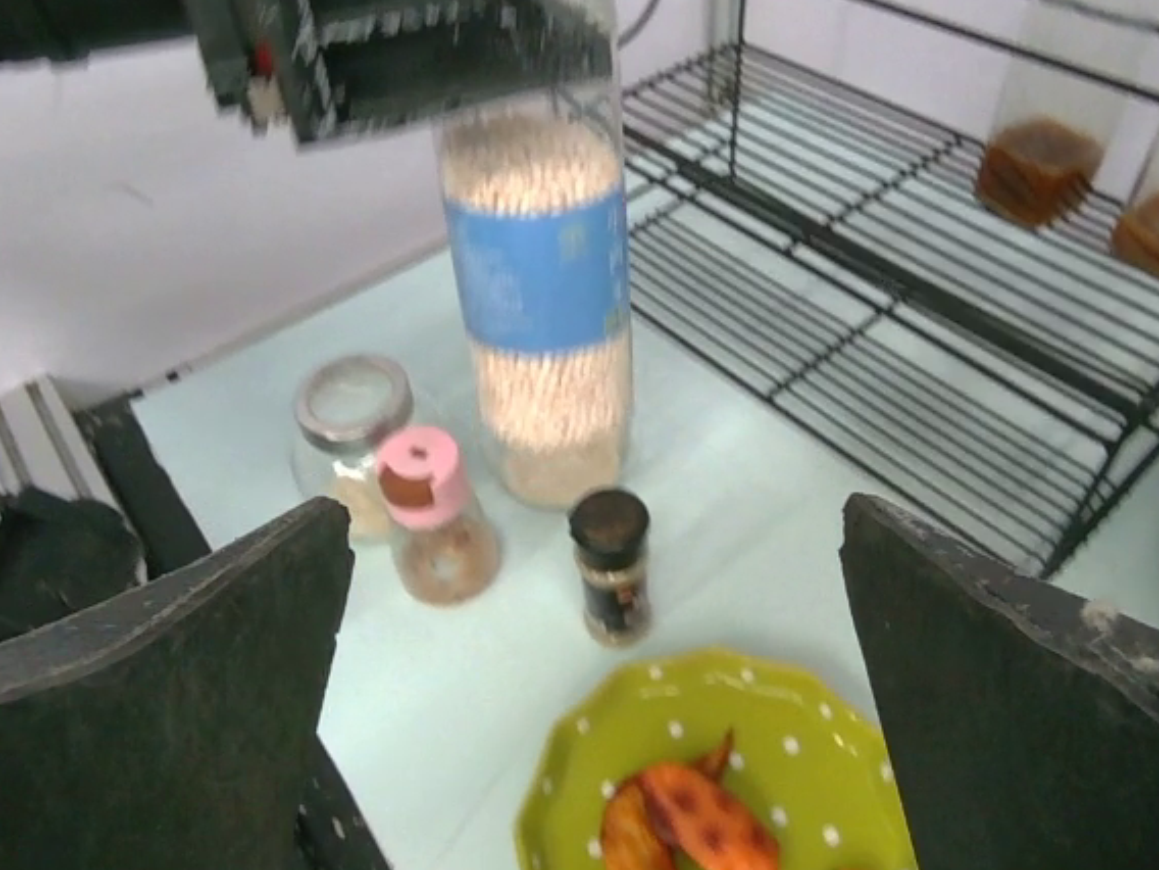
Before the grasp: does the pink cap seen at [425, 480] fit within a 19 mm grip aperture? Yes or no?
no
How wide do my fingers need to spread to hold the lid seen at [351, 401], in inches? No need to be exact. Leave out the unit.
3
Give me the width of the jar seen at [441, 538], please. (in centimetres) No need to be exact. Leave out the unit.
5
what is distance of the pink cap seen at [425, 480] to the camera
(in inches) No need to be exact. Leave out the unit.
18
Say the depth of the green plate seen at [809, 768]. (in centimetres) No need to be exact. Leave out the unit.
45
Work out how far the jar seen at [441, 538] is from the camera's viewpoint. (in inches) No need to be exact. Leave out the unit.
20
